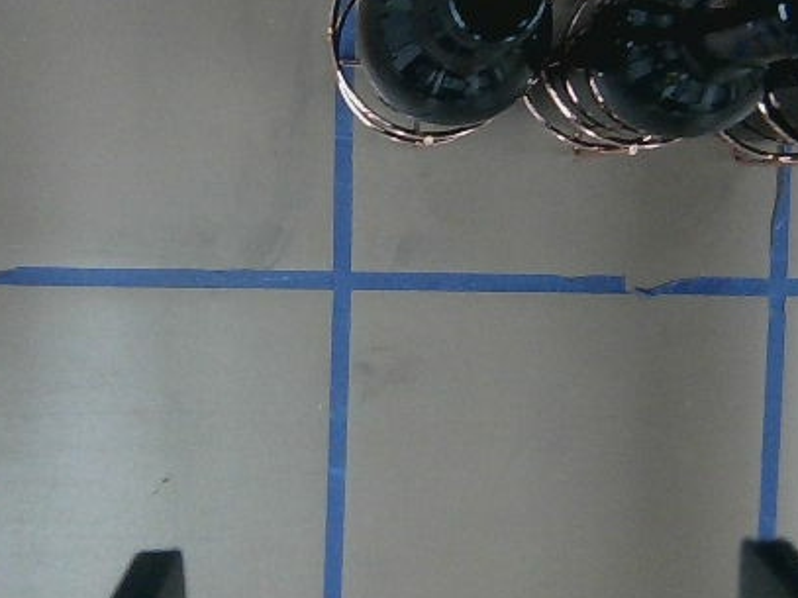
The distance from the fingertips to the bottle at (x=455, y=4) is 14.0 centimetres.
